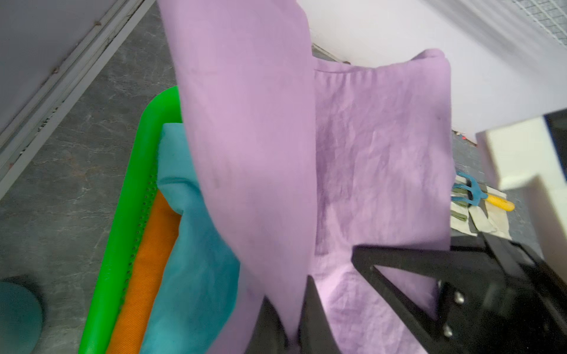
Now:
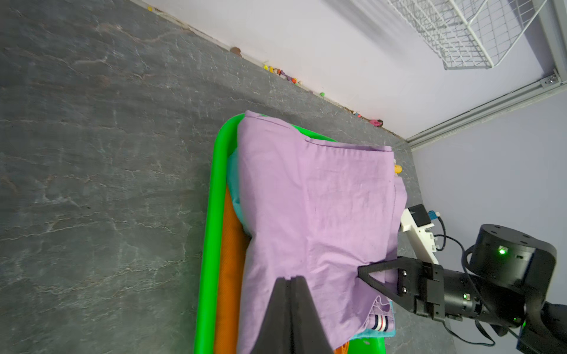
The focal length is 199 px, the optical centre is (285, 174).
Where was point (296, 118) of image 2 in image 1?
hidden
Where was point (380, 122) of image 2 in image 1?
hidden
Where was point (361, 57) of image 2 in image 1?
[482, 76]
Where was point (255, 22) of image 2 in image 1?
[371, 41]
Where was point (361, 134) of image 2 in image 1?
[463, 158]
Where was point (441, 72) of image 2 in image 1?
out of view
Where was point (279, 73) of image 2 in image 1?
hidden
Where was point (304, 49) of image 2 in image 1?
hidden
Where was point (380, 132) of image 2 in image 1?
hidden
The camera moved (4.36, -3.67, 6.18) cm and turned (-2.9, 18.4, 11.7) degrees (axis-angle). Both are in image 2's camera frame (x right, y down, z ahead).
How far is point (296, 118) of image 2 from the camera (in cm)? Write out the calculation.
Same point in image 1: hidden, so can't triangulate
Depth ≈ 47.0 cm
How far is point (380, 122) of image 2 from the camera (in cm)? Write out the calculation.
Same point in image 1: hidden, so can't triangulate
Depth ≈ 69.9 cm
